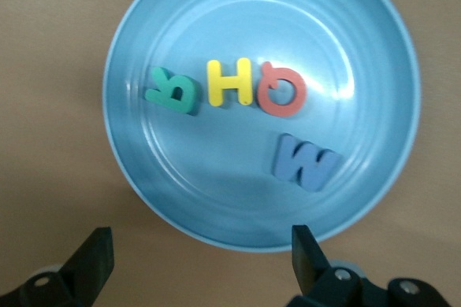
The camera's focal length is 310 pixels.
**Question:** How far to go forward till I'm level with the blue plate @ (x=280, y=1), in centimeters?
**Answer:** 5

**Question:** For alignment with the blue plate, how should the TCP move sideways and vertically in the tool frame, in centimeters? Count right and up as positive.
**Answer:** +5, +13

